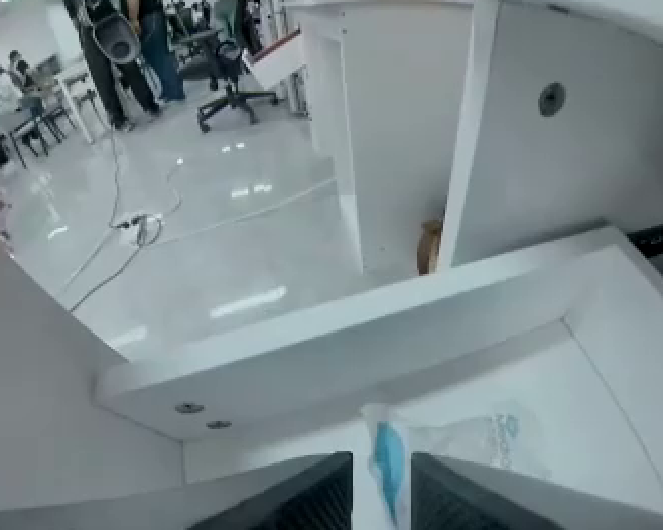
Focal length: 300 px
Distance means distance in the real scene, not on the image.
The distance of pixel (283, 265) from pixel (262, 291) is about 12.1 centimetres.
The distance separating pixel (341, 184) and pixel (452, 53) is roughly 59.4 centimetres.
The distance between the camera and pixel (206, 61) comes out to 186.8 centimetres.
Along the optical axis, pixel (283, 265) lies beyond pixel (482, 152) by 94.6 centimetres.
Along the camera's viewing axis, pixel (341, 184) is 109.7 centimetres out.
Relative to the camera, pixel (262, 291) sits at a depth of 99.3 centimetres.
